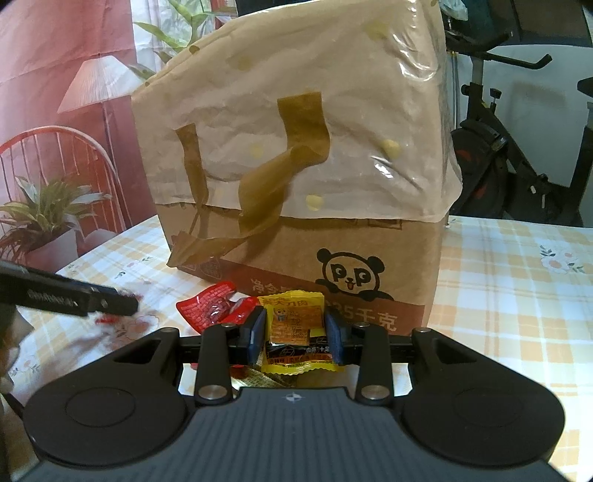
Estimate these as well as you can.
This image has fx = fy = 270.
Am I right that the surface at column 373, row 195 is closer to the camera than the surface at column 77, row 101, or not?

Yes.

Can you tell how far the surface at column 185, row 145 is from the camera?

Approximately 8.2 inches.

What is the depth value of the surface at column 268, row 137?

Approximately 6.3 inches.

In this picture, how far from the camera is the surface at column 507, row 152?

Approximately 31.9 inches.

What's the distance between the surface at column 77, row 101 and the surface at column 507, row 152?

Approximately 54.9 inches.

